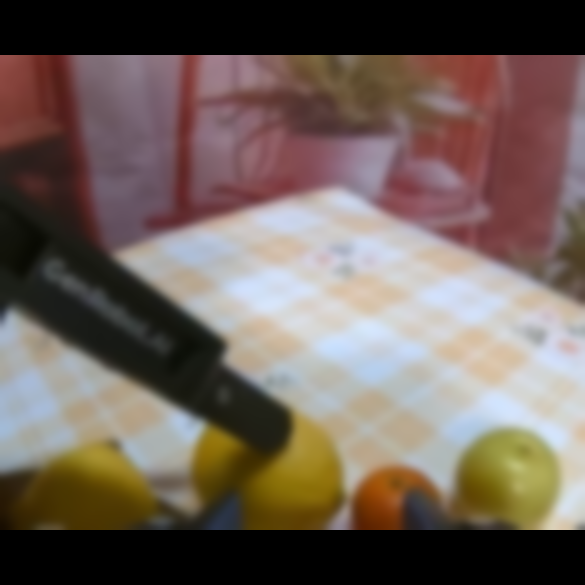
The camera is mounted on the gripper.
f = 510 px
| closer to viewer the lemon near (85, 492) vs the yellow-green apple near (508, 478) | The lemon |
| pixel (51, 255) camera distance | 9.5 centimetres |
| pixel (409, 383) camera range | 29.2 centimetres |
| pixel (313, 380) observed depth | 29.7 centimetres |
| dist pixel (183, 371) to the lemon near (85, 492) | 7.8 centimetres |
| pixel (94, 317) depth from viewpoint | 10.2 centimetres |
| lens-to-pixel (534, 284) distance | 41.1 centimetres |
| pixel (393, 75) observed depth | 58.3 centimetres |
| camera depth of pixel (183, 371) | 11.7 centimetres |
